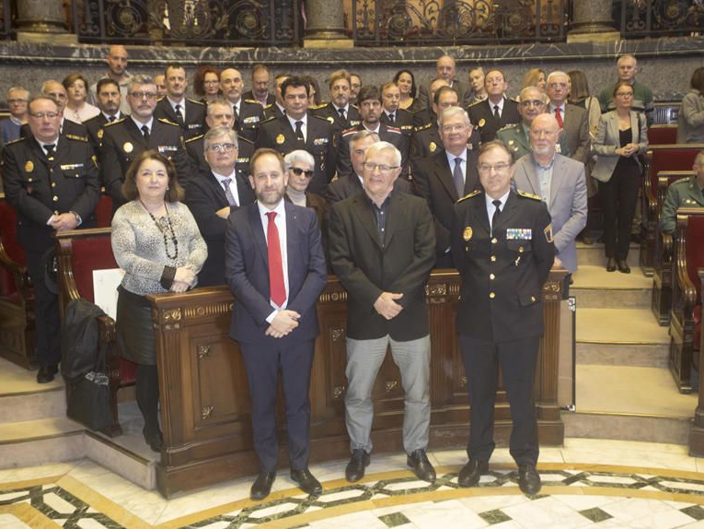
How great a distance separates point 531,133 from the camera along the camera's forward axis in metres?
4.82

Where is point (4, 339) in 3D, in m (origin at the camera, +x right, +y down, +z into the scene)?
(-2.17, 0.47, 5.30)

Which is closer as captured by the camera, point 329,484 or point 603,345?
point 329,484

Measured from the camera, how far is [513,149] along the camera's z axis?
5.52m

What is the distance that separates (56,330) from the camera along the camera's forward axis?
192 inches

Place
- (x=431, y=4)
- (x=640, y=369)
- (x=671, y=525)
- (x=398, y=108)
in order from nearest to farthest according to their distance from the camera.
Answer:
(x=671, y=525) < (x=640, y=369) < (x=398, y=108) < (x=431, y=4)

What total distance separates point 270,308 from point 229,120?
1.67 meters

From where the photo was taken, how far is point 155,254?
3970 mm

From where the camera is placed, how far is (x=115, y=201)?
197 inches

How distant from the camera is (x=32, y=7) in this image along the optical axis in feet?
26.5

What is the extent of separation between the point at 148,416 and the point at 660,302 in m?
3.49

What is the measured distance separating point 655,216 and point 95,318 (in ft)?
13.6

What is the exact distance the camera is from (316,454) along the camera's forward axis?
4.41 metres

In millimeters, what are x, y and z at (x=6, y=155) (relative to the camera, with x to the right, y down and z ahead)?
(-1957, -618, 4826)

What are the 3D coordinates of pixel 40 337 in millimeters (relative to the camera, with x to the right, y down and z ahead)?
(-1791, 421, 4902)

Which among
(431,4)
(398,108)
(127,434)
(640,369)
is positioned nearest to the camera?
(127,434)

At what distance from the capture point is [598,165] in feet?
21.8

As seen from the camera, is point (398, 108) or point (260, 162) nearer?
point (260, 162)

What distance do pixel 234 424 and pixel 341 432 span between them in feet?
1.93

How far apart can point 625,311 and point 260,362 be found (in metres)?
3.18

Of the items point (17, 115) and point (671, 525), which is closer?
point (671, 525)

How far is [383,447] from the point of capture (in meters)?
4.53

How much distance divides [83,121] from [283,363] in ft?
10.1
